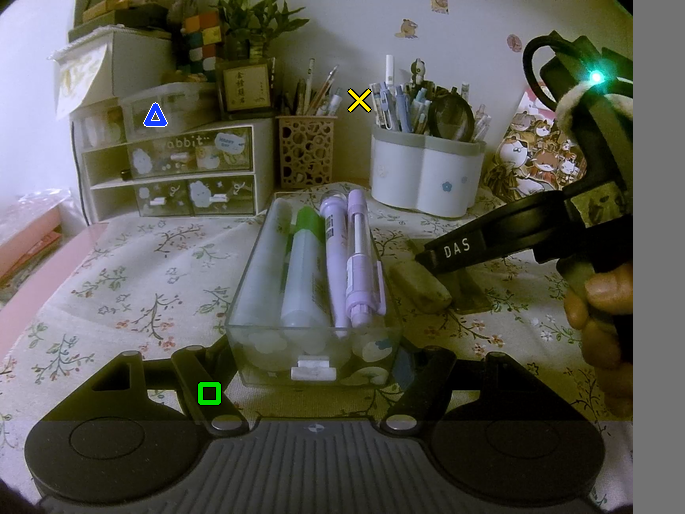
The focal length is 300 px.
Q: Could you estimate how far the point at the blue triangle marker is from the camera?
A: Its depth is about 8.9 inches.
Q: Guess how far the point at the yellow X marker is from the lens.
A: Depth: 14.5 inches.
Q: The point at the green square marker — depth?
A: That's 2.8 inches.
